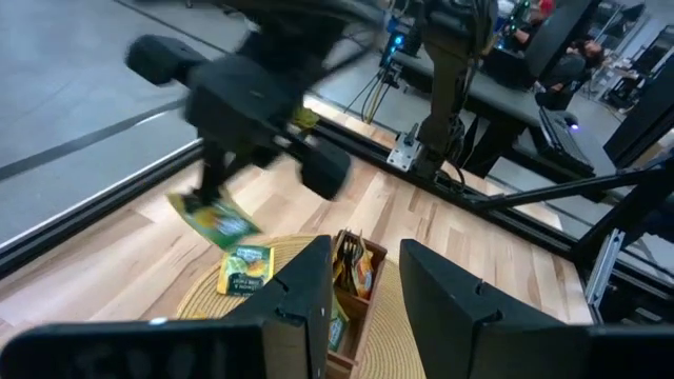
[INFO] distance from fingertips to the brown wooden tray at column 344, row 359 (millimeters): 276
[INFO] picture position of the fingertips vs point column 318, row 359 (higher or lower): higher
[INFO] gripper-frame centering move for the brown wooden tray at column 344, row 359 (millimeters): 6 to the left and 219 down
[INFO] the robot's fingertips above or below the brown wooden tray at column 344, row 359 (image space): above
